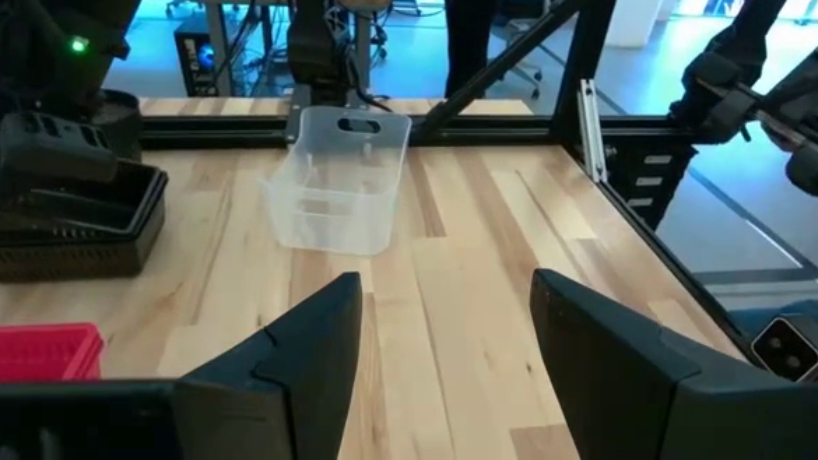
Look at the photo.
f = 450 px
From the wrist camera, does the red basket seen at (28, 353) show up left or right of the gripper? left
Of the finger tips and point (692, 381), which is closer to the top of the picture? The finger tips.
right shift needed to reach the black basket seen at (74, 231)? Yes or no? No.
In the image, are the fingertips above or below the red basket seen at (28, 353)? Above.
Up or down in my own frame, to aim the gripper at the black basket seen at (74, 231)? Down.
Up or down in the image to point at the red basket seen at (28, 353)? down
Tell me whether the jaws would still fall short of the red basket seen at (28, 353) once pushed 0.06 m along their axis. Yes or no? Yes.
